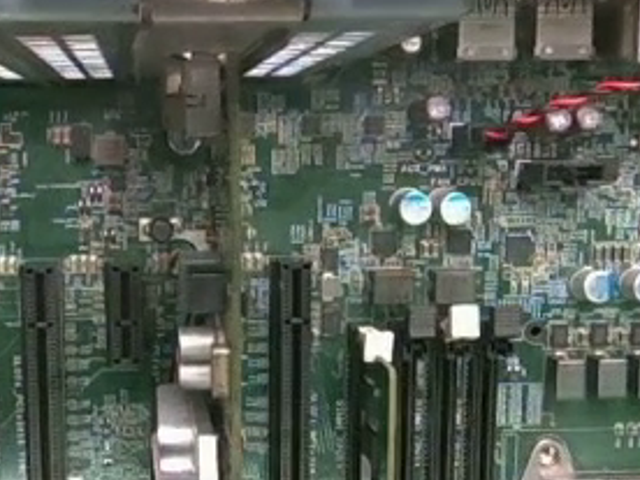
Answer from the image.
- Could you estimate how far the green motherboard at (93, 186) is from the camera? (in mm) Answer in a sentence.
- From the lens, the green motherboard at (93, 186) is about 220 mm away.
- Measure the straight-line distance from the green motherboard at (93, 186) to the surface at (147, 453). (in mm) Answer in a sentence.
- Taking depth into account, the green motherboard at (93, 186) and the surface at (147, 453) are 69 mm apart.
- Can you tell how far the surface at (318, 302) is from the camera? (in mm) Answer in a sentence.
- In this image, the depth of the surface at (318, 302) is roughly 233 mm.
- How far back from the lens is the surface at (147, 453)? (in mm) Answer in a sentence.
- The surface at (147, 453) is at a depth of 229 mm.
